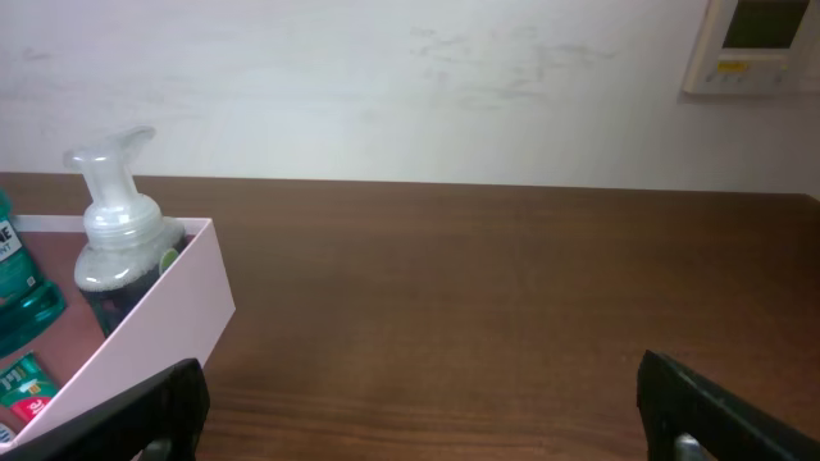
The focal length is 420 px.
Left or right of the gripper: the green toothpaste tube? Left
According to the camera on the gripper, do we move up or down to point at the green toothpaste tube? Down
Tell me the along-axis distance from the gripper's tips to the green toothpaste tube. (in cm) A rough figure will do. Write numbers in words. Thirteen centimetres
